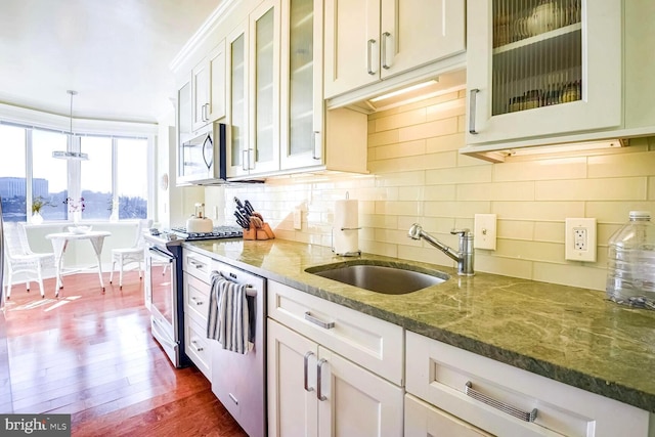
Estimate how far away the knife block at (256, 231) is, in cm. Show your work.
Opposite edges: (242, 234), (273, 231)
Physical size ≈ 23.0 cm
Apparent size = √((273 - 242)² + (234 - 231)²) = 31 px
Focal length ≈ 310 px
Depth = focal length × physical size / apparent size = 310 × 23.0 / 31 = 230.0 cm
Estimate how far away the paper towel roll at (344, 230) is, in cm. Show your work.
Opposite edges: (346, 198), (346, 256)
Physical size ≈ 29.9 cm
Apparent size = 256 - 198 = 58 px
Depth = focal length × physical size / apparent size = 310 × 29.9 / 58 = 159.8 cm
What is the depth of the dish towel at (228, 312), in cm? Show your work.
Opposite edges: (235, 279), (230, 351)
Physical size ≈ 33.4 cm
Apparent size = √((235 - 230)² + (351 - 279)²) = 72 px
Depth = focal length × physical size / apparent size = 310 × 33.4 / 72 = 143.8 cm
